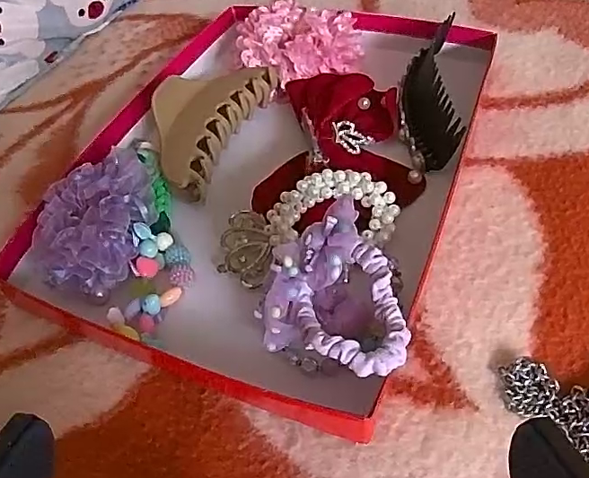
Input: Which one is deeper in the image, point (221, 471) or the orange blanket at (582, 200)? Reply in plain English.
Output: As for the orange blanket at (582, 200) and point (221, 471), the farther away is the orange blanket at (582, 200).
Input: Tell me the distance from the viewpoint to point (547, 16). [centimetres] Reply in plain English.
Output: In this image, the depth of point (547, 16) is roughly 38.5cm.
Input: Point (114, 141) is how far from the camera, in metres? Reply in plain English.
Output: In camera coordinates, point (114, 141) has a depth of 0.338m.
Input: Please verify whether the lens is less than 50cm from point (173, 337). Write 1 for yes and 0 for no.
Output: 1
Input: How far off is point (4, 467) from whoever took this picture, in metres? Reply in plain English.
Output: Point (4, 467) has a depth from the camera of 0.083m.
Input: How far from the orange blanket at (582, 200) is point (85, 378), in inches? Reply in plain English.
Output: The estimated distance from the orange blanket at (582, 200) to point (85, 378) is 10.9in.
